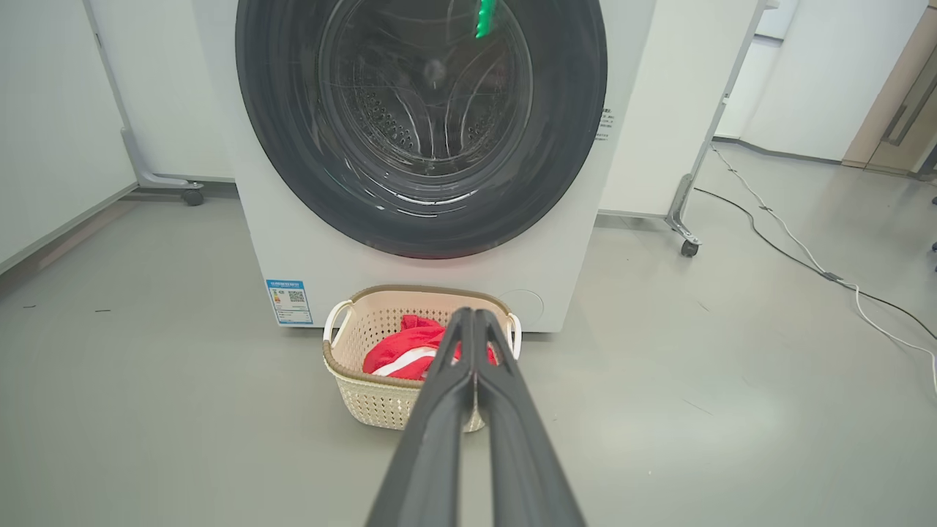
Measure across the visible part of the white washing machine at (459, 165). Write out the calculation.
Real size ≈ 54.7 cm
Edges: (233, 165), (610, 165)
Size in the image = 610 - 233 = 377 px
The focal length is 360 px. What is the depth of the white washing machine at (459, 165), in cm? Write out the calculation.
Distance = focal length · real size / size in the image = 360 · 54.7 / 377 = 52.2 cm
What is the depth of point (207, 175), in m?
1.11
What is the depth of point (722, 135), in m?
2.92
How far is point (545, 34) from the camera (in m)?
0.42
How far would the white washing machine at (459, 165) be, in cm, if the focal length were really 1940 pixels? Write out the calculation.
Distance = focal length · real size / size in the image = 1940 · 54.7 / 377 = 281.5 cm
